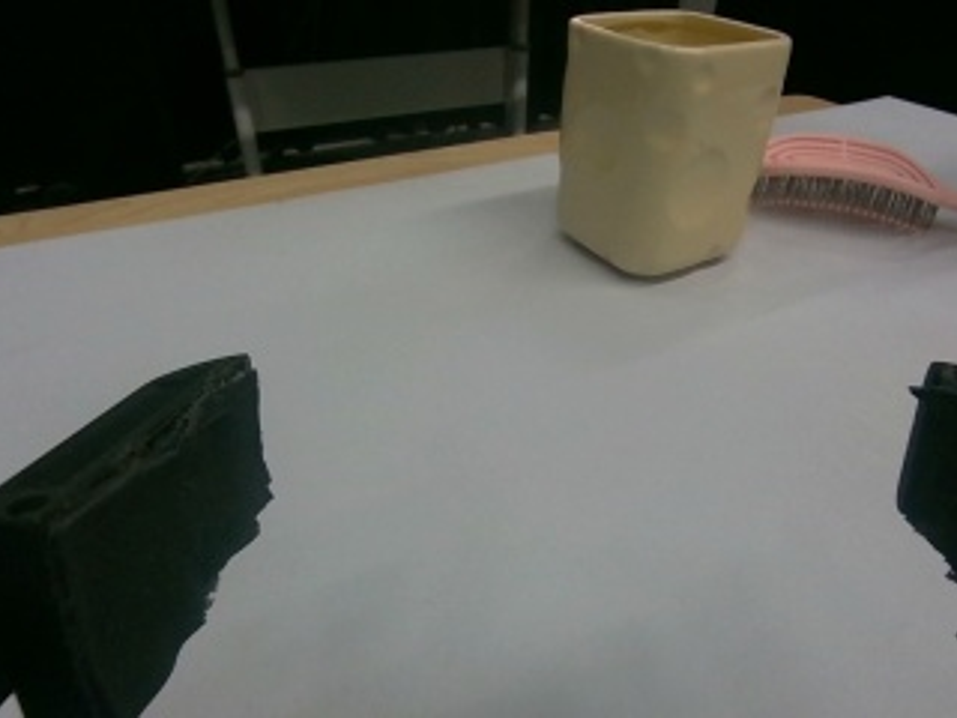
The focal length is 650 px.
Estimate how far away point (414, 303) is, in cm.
30.7
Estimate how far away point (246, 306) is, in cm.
30.0
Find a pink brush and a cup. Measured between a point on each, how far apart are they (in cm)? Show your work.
Pink brush: pixel (829, 172), depth: about 38.2 cm
Cup: pixel (671, 73), depth: about 26.7 cm
Difference across the image: about 12.1 cm
Depth difference = 38.2 - 26.7 = 11.5 cm
Total distance = sqrt(difference across the image^2 + depth difference^2) = sqrt(12.1^2 + 11.5^2) = 16.7 cm
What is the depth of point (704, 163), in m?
0.294
